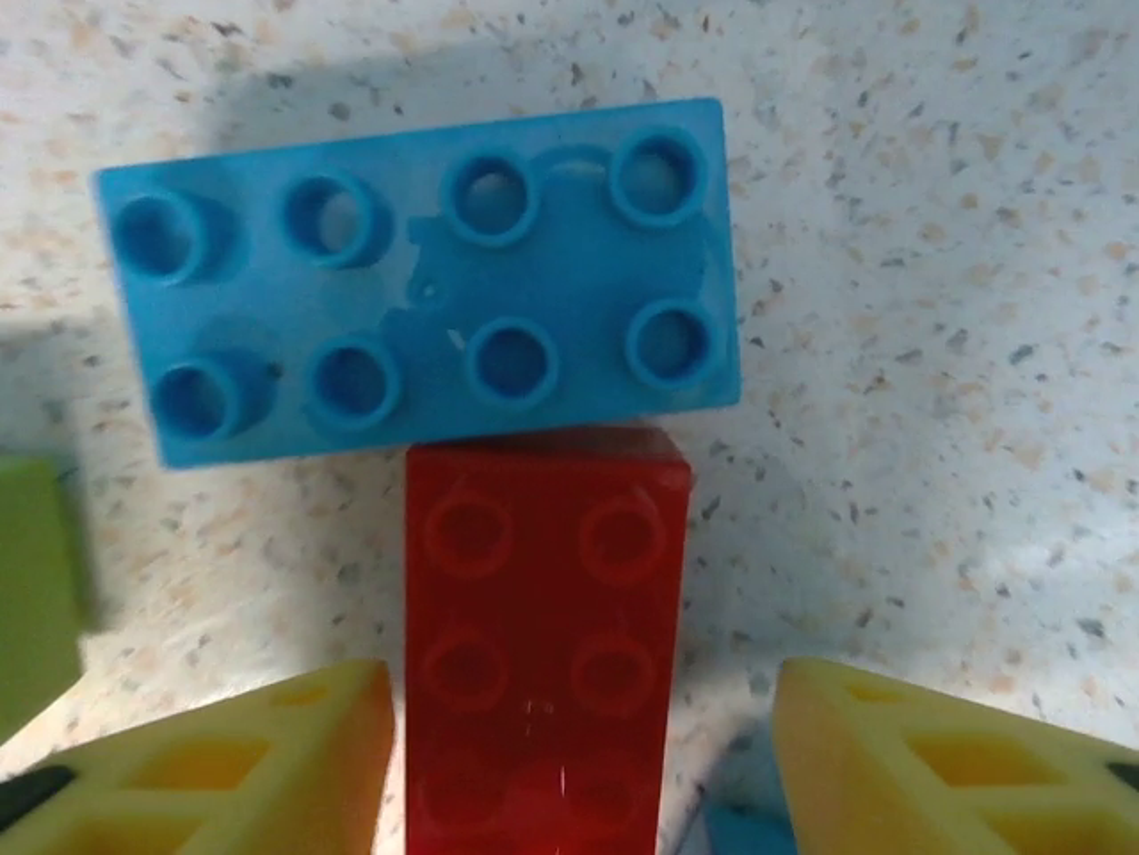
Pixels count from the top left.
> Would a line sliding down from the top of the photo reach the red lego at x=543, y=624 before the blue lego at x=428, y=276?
no
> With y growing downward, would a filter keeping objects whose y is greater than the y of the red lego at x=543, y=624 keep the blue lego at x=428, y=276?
no
